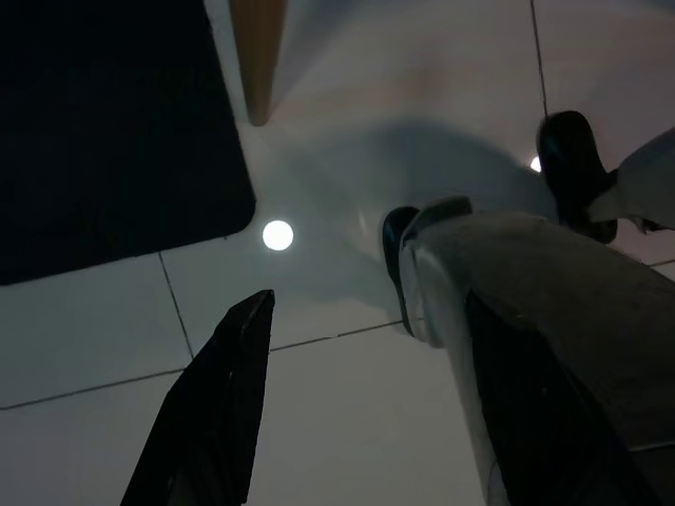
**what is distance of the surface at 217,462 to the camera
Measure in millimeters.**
roughly 71 millimeters

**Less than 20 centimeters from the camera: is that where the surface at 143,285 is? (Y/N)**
N

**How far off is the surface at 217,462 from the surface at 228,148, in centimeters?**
roughly 50.0 centimeters

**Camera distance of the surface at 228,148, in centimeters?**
roughly 52.7 centimeters

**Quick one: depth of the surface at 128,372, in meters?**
roughly 0.590 meters

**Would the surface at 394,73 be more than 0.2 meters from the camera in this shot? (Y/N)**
Y

